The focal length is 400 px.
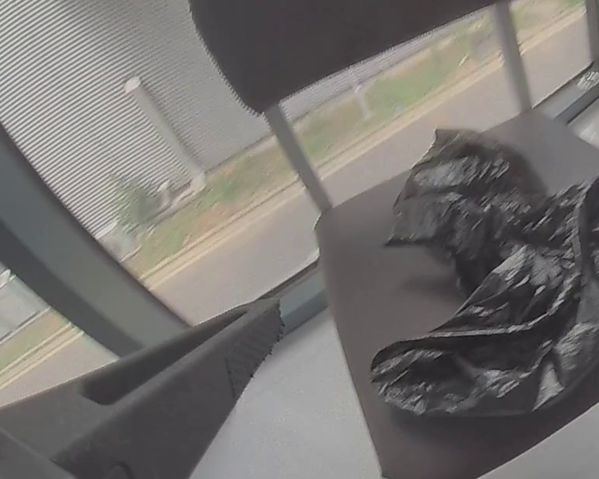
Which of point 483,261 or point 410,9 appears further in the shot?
point 410,9

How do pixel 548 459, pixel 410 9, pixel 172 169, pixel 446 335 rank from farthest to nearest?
pixel 172 169, pixel 548 459, pixel 410 9, pixel 446 335

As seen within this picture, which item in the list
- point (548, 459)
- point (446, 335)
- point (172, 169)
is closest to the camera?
point (446, 335)

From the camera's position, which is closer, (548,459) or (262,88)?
(262,88)

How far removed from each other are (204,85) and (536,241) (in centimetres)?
64.2

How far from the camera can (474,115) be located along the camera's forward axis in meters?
0.950

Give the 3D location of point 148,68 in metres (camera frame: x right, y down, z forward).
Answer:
(-0.284, -0.280, 0.689)

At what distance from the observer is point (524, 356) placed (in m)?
0.271

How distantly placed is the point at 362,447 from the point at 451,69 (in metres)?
0.849

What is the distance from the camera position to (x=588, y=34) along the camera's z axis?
89.4 centimetres

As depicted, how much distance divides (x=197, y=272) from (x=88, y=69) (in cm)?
48.5

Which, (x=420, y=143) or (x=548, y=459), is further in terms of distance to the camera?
(x=420, y=143)

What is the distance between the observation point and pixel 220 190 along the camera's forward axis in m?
0.873

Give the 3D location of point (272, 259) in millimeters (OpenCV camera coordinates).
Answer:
(-66, 47, 1017)

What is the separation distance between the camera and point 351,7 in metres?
0.382

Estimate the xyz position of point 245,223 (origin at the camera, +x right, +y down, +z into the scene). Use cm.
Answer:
(-12.0, -3.3, 93.7)

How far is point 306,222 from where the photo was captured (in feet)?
3.248

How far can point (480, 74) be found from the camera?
88.5 centimetres

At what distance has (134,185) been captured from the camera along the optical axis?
2.651 feet

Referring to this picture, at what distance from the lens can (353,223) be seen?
504 millimetres

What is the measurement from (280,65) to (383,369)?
1.041ft

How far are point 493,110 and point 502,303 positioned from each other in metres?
0.861

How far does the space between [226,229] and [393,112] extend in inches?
18.03
